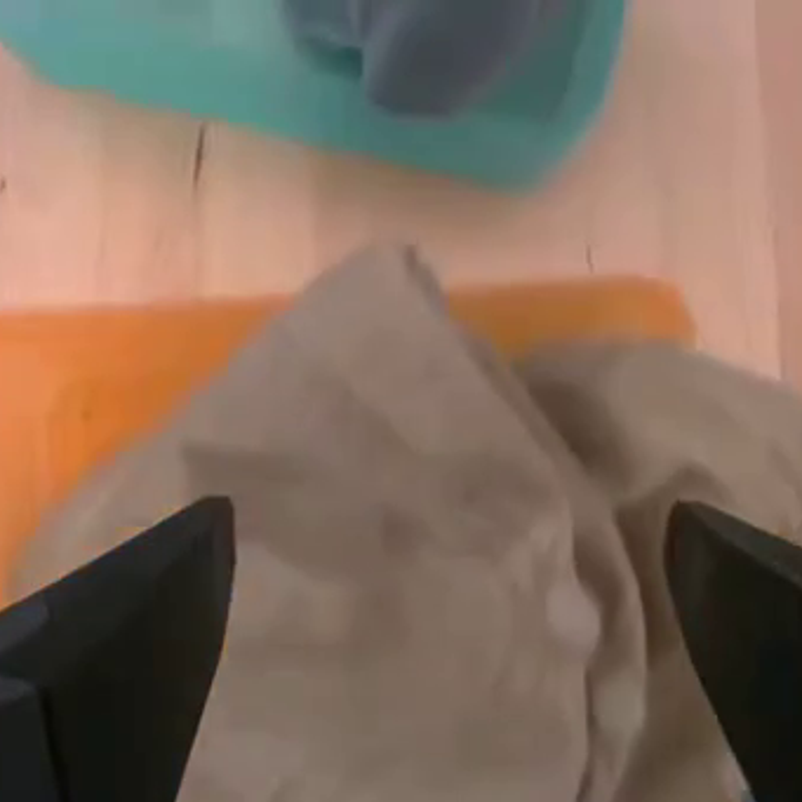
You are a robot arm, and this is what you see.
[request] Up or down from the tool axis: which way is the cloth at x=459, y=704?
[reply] down
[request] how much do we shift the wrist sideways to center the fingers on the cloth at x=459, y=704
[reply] right 8 mm
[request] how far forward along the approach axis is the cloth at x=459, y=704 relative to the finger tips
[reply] 37 mm
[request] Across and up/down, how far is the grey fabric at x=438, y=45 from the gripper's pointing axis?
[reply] right 9 mm and up 82 mm
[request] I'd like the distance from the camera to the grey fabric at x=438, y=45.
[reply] 233 mm
